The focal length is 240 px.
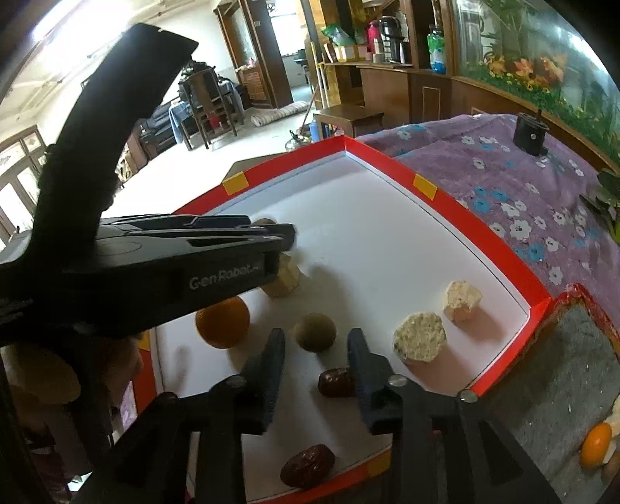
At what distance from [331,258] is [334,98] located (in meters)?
2.06

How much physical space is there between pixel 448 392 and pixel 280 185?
235 mm

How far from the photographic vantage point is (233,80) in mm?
3117

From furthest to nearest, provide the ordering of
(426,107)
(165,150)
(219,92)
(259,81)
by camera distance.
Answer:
(165,150), (259,81), (219,92), (426,107)

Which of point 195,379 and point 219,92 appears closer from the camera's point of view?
point 195,379

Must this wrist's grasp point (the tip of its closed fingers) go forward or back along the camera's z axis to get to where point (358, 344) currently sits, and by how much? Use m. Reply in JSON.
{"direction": "back", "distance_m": 0.027}

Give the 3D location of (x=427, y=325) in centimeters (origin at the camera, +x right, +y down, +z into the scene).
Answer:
(5.6, 2.4, 10.6)

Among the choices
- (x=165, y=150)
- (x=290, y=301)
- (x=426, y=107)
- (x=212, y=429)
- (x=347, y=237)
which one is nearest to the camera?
(x=212, y=429)

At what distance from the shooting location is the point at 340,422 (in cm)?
10.9

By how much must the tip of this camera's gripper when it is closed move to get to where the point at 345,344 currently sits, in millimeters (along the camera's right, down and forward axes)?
(18, 3, 5)

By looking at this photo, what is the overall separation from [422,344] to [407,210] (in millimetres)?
127

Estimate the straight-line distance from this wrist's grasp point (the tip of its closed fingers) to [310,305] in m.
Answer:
0.03

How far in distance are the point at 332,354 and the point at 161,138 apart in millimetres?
4426

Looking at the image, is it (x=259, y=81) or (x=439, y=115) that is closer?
(x=439, y=115)

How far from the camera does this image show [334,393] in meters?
0.11

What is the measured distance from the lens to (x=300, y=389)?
0.403 feet

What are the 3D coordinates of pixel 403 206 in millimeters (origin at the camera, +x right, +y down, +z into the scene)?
(79, -60, 192)

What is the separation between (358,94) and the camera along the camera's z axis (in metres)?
1.58

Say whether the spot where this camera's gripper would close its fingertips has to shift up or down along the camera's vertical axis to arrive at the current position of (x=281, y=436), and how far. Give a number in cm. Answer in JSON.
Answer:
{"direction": "down", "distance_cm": 5.1}

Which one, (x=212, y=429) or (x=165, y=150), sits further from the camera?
(x=165, y=150)

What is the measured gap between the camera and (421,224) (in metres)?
0.18

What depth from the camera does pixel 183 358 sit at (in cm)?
14.5

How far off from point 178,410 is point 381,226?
0.582 ft

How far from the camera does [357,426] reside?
106 mm

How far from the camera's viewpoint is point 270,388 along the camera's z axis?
3.01 inches

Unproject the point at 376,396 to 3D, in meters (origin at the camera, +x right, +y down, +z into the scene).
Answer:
(0.021, 0.041, 0.072)

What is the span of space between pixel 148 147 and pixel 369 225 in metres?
4.41
